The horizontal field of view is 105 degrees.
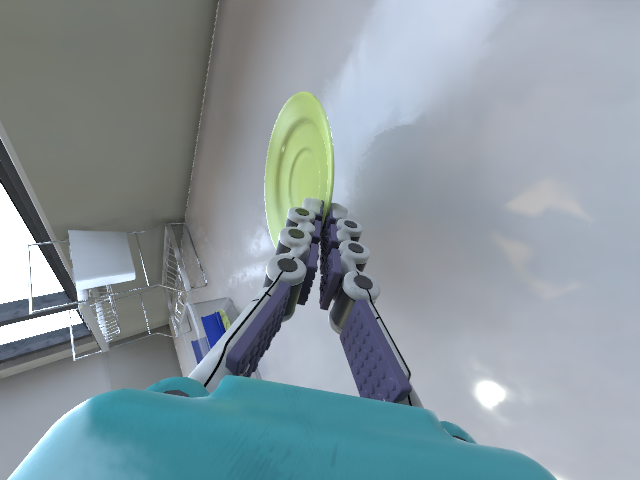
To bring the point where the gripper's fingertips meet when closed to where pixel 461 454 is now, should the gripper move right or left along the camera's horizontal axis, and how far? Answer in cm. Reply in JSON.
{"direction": "right", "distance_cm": 2.3}

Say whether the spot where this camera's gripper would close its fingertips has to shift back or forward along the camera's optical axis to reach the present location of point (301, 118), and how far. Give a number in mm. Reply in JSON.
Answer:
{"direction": "forward", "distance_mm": 39}

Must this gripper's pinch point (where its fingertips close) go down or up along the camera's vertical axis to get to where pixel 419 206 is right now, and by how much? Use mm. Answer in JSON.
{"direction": "up", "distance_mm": 20}

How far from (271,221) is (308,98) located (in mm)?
116

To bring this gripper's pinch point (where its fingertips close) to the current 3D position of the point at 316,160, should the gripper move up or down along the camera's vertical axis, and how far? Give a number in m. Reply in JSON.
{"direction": "up", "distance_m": 0.052}

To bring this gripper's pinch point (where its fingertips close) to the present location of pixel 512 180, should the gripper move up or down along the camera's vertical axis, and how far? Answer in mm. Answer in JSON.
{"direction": "up", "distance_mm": 30}

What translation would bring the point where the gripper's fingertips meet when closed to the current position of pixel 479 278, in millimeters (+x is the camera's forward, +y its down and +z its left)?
(28, 35, -113)

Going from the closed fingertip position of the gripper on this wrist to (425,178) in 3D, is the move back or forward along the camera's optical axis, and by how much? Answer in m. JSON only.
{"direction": "forward", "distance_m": 0.046}

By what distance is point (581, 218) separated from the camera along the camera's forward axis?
0.135 metres

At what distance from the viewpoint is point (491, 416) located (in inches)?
7.31

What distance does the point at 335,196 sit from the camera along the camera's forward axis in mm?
274

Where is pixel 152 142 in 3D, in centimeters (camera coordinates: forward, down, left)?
(54.8, -21.6, 37.1)

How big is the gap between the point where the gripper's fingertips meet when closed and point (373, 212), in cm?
10.4

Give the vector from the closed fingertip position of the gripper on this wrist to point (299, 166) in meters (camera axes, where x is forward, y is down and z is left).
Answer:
(0.061, -0.056, 0.018)

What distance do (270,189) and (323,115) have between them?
11.4 centimetres

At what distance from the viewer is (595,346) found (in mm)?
138

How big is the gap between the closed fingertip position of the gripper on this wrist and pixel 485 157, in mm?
119

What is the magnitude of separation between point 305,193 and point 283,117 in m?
0.067

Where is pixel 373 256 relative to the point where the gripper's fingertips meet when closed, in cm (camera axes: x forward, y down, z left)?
(9.7, 2.3, -5.2)

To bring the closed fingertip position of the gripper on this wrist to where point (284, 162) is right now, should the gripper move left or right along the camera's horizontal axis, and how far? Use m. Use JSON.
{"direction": "left", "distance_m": 0.034}
